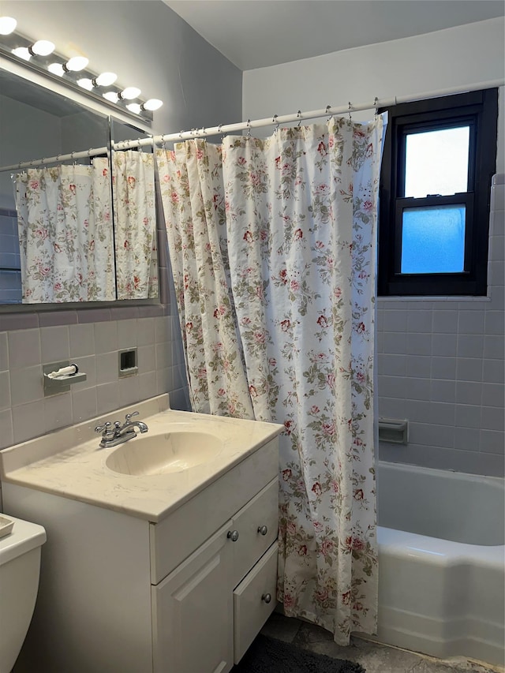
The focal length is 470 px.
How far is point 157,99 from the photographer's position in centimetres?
191

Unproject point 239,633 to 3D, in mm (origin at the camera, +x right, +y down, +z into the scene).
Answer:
(-42, 949, 1495)

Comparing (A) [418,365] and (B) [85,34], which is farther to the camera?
(A) [418,365]

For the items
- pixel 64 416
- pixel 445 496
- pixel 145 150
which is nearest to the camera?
pixel 64 416

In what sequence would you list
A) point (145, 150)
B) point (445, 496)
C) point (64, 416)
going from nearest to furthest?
point (64, 416) < point (145, 150) < point (445, 496)

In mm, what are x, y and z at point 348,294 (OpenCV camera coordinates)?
(322, -141, 1575)

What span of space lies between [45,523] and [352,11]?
2.28m

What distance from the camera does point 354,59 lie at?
2.35 meters

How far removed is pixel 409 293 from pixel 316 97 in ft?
3.74

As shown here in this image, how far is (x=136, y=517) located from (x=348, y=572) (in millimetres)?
908

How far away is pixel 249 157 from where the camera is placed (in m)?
1.67

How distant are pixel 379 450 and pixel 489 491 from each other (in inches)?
21.8

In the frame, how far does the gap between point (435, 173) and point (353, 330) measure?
130 centimetres

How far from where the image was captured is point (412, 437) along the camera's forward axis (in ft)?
8.05

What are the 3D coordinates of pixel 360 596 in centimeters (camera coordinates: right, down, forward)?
(39, 95, 171)

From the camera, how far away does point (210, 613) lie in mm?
1333

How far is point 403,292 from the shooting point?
8.14 ft

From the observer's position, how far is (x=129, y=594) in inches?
45.2

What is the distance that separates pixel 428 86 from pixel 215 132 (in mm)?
1183

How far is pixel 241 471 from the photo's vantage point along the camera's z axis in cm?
146

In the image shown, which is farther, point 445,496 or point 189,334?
point 445,496

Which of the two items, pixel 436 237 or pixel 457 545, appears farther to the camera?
pixel 436 237

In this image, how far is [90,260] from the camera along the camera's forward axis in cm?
161
